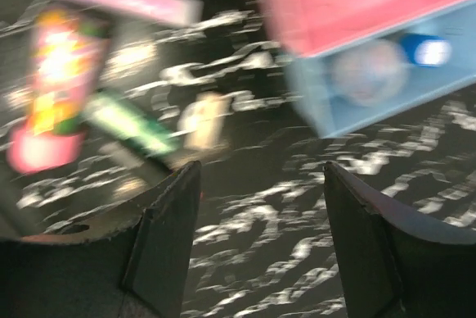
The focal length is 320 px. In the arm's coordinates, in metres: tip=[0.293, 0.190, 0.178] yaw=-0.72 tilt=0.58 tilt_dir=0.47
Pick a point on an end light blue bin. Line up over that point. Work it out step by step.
End light blue bin: pixel (462, 23)
Going straight down, the gripper lands at: (220, 89)
Offset right in the image ≈ 0.226 m
Offset up in the image ≈ 0.059 m
Image right, in the arm's axes = (cos(yaw), sin(yaw)) = (cos(-0.72), sin(-0.72)) = (0.752, -0.659)
Image up, in the arm's axes = (-sin(yaw), cos(yaw)) = (0.659, 0.752)
Move = offset right · image right + offset up · image up = 0.226 · (0.752, -0.659) + 0.059 · (0.659, 0.752) = (0.209, -0.105) m
Goal = tip + move = (0.293, 0.190) + (0.209, -0.105) = (0.502, 0.085) m
Length of the move = √(0.209² + (-0.105)²) = 0.234 m
Lined up before moving (within 0.02 m)? 0.234 ≥ 0.02, so no
